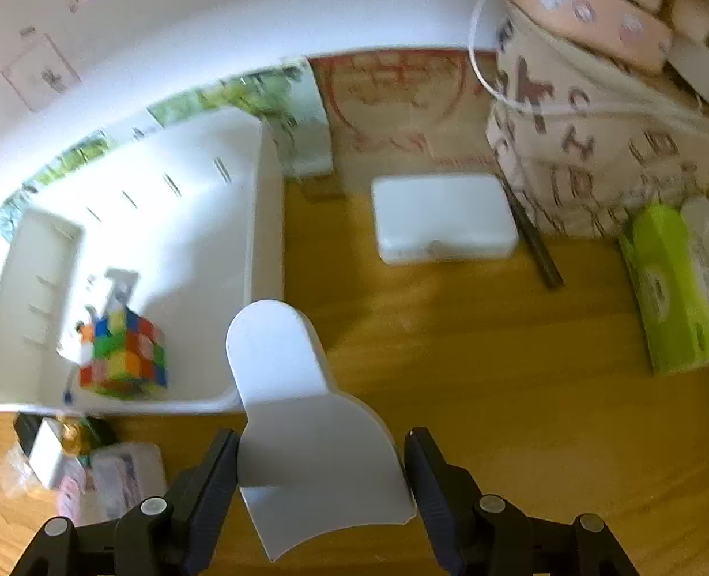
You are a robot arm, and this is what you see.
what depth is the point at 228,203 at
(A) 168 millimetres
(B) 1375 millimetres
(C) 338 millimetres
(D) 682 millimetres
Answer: C
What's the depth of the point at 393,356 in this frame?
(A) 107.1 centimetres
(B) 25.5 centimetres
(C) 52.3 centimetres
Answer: B
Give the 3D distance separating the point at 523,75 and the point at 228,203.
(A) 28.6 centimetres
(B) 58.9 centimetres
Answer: A
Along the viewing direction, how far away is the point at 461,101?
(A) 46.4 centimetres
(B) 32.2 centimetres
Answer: B
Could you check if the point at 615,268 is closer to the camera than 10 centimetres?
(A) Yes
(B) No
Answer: B
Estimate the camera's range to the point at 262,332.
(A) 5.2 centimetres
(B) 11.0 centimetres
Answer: B
